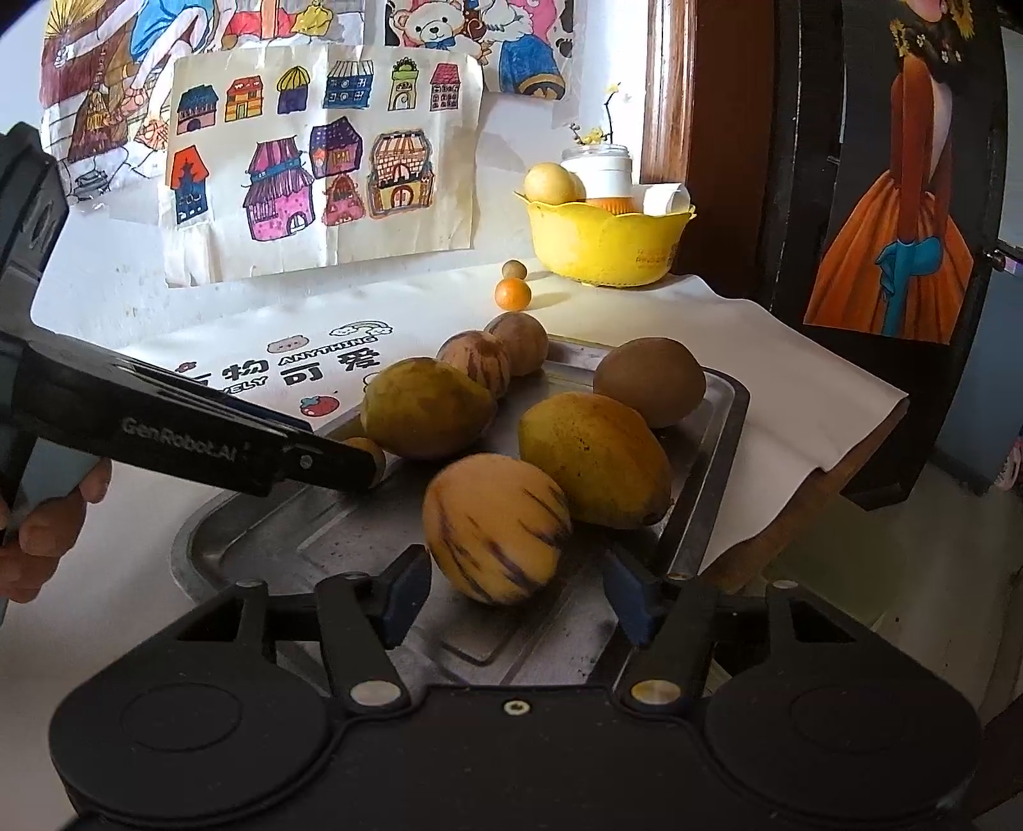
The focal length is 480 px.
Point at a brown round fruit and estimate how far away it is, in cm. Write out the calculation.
Position in the image: (655, 376)
Endpoints: (611, 350), (697, 406)
Apparent size = √((697 − 611)² + (406 − 350)²) = 103 px
True size ≈ 5.8 cm
Depth = focal length × true size ÷ apparent size = 480 × 5.8 ÷ 103 = 27.0 cm
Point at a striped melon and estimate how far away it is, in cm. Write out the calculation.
Position in the image: (495, 514)
Endpoints: (424, 500), (559, 555)
Apparent size = √((559 − 424)² + (555 − 500)²) = 146 px
True size ≈ 4.4 cm
Depth = focal length × true size ÷ apparent size = 480 × 4.4 ÷ 146 = 14.5 cm
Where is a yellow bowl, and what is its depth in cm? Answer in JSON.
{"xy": [580, 240], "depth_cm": 46.6}
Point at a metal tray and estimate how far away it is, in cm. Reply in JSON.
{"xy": [304, 535], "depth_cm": 19.9}
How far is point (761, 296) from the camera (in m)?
0.71
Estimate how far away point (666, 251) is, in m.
0.48
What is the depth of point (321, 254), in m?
0.46
